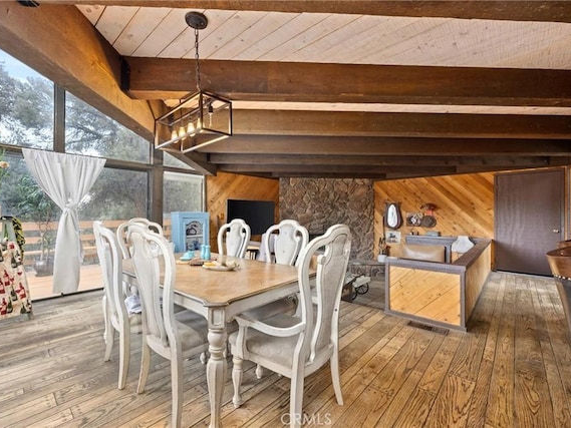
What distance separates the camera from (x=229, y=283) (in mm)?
1886

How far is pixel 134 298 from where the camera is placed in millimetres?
2287

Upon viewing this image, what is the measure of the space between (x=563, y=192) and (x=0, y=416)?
7.98 meters

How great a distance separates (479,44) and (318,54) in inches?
41.6

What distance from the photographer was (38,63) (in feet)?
4.99

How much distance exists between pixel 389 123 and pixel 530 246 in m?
4.79

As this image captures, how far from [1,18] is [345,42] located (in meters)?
1.80

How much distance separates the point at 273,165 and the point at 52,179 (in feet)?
11.8

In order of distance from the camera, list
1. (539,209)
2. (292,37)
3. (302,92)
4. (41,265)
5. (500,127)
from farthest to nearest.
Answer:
(539,209)
(41,265)
(500,127)
(302,92)
(292,37)

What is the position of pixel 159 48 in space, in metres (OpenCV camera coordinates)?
(-0.91, -1.19, 2.01)

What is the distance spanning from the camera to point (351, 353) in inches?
98.7

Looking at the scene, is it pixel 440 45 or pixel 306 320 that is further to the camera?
pixel 440 45

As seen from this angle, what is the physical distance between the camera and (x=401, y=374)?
86.1 inches

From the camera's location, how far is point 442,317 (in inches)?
123

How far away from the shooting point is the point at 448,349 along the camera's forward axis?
2626mm

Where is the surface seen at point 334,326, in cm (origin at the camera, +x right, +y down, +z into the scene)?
(31, 71, 179)

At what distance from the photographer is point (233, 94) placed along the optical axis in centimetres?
219

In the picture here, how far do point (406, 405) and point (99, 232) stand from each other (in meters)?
2.42

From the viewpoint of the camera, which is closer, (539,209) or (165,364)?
(165,364)

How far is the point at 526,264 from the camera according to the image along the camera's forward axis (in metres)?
5.69

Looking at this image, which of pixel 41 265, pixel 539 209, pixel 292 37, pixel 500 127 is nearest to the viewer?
pixel 292 37

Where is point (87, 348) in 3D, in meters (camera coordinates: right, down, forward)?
(-1.78, 1.21, 2.51)
